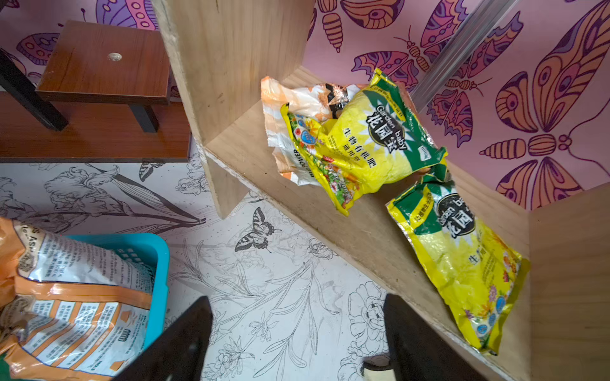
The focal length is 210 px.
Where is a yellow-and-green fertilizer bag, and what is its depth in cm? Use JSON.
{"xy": [475, 270], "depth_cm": 18.3}
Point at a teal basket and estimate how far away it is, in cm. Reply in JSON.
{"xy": [143, 248], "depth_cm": 28.0}
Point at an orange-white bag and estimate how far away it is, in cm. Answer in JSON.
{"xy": [77, 295], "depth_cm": 19.5}
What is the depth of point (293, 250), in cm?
41.6
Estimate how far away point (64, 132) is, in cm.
40.8
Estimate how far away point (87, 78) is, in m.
0.301
